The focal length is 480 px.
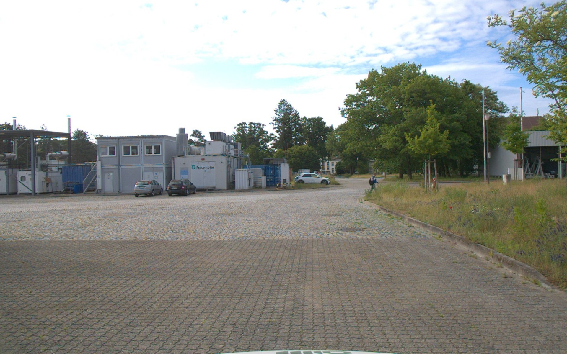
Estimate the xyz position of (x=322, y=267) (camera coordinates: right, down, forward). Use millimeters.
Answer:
(565, 1464, 7813)

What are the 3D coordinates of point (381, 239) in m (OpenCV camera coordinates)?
(2.09, 1.39, 10.69)

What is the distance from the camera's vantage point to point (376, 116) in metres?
67.8

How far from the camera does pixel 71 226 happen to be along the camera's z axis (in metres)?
15.5

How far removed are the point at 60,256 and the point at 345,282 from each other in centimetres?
586

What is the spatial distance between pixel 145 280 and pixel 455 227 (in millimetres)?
6875

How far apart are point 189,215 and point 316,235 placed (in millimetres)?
8581

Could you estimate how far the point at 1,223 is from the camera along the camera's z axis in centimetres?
1838

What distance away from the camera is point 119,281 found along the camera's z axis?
701cm

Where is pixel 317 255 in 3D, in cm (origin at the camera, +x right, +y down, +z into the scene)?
(55, 145, 894)

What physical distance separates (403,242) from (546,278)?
13.0 ft

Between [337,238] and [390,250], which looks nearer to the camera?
[390,250]

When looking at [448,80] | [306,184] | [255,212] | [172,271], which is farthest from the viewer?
[448,80]

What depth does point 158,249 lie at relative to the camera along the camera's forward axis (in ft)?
32.7

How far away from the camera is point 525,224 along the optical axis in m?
8.49

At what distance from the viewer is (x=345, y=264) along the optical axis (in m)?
8.03

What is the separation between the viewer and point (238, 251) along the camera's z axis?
9559mm

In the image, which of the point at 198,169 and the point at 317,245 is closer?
the point at 317,245

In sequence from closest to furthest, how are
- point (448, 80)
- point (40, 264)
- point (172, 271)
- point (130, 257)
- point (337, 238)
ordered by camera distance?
point (172, 271)
point (40, 264)
point (130, 257)
point (337, 238)
point (448, 80)

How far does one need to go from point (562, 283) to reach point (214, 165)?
4609cm

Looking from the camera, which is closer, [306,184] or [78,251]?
[78,251]

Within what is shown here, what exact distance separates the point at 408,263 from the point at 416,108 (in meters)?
61.7

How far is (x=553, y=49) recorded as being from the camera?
7.84 m
